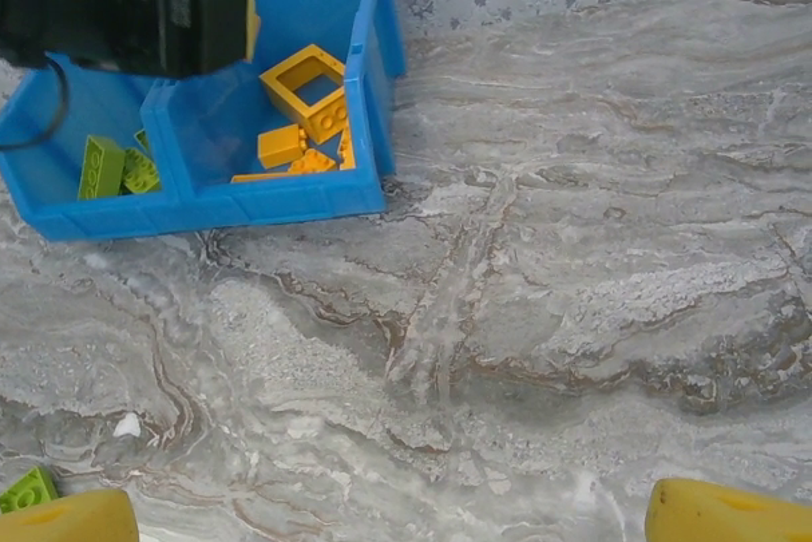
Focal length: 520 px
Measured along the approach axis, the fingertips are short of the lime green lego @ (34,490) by 19.1cm.
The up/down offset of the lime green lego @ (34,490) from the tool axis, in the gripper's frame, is 18.2cm down.
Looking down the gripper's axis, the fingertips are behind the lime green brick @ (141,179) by 38.9cm.
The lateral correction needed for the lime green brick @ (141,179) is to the left.
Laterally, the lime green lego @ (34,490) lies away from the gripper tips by 23.3cm left.
